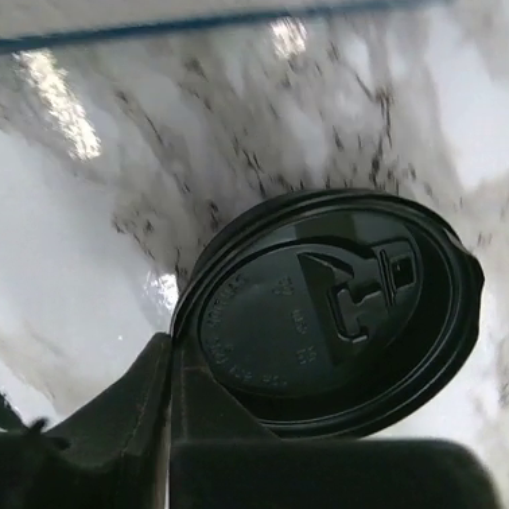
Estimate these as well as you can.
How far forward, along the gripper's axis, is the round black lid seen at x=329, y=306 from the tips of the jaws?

~1.5 centimeters

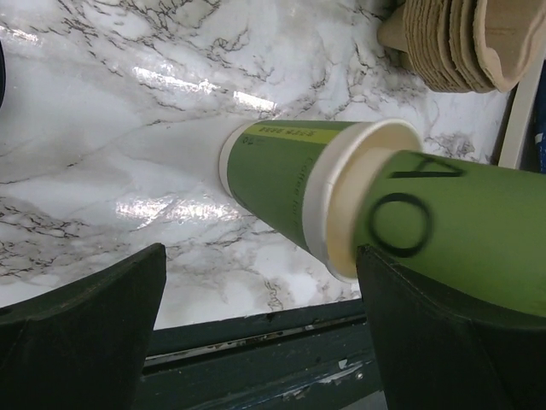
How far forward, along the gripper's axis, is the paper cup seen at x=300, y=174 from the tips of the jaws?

~3.2 centimeters

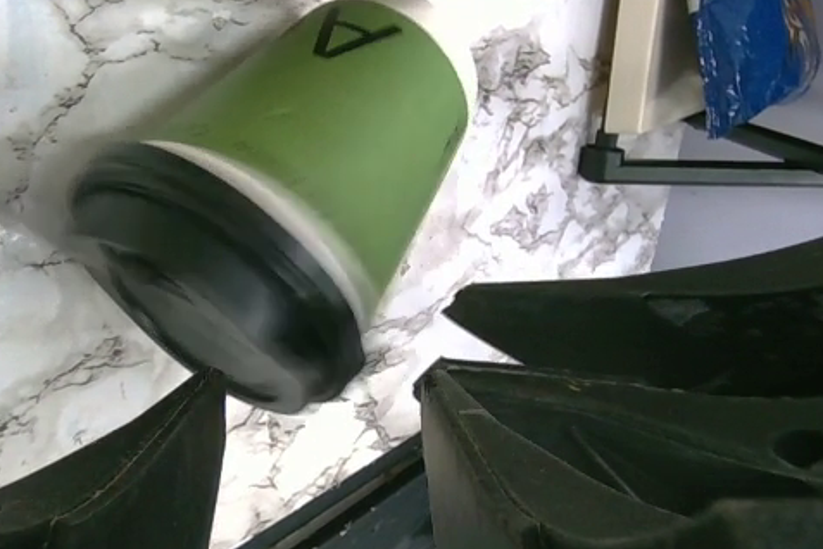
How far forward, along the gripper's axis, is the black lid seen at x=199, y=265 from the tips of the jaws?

~1.7 centimeters

